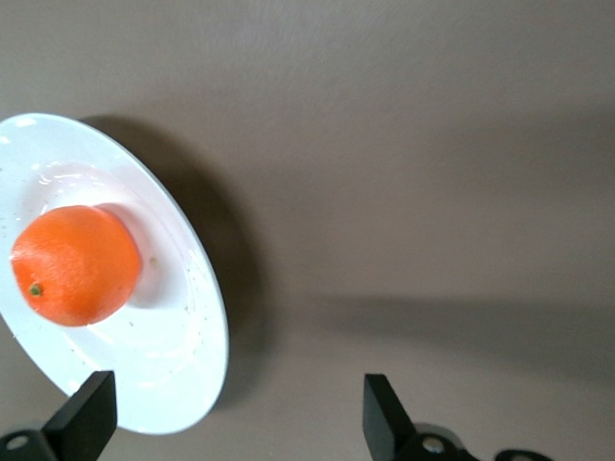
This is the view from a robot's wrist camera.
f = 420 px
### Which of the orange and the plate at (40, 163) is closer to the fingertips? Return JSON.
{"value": "orange"}

